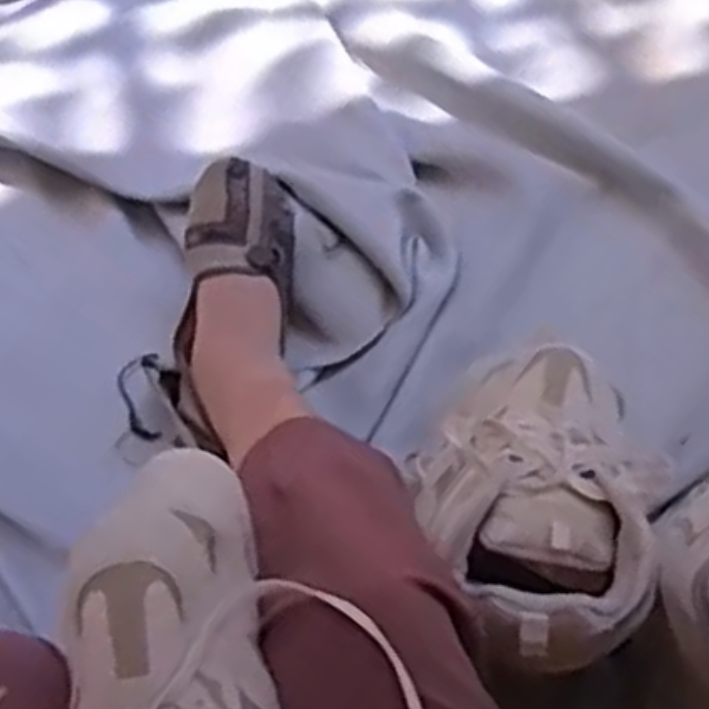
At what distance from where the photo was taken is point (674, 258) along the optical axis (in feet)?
3.192

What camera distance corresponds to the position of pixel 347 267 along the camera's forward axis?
3.083 feet

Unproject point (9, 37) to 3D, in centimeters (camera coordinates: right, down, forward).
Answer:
(-31.7, -29.0, 108.2)

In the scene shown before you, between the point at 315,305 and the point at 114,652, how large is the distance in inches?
19.59

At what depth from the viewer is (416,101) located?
103.2cm

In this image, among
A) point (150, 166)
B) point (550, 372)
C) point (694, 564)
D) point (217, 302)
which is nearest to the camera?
point (694, 564)

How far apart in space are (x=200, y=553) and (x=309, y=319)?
1.382ft

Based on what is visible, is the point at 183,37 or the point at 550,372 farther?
the point at 183,37

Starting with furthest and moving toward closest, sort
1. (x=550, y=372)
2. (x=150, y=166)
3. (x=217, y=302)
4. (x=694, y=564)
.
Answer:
(x=150, y=166) > (x=217, y=302) > (x=550, y=372) > (x=694, y=564)

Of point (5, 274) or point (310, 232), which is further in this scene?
point (5, 274)

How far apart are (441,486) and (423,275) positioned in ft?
0.957

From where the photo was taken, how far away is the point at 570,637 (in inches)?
23.25

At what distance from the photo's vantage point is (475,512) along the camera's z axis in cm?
62.2

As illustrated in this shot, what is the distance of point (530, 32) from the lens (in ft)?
3.546

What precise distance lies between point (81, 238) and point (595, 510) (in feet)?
1.917

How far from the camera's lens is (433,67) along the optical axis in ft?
3.401

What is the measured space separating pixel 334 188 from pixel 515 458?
37.1 cm

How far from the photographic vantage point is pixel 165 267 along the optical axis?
102.5 cm

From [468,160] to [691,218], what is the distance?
203mm

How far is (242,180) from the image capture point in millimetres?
876

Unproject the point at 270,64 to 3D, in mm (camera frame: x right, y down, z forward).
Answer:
(-73, -256, 1031)

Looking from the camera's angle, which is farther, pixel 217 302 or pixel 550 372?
pixel 217 302

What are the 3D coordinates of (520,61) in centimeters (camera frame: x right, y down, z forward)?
(15.5, -27.1, 106.5)
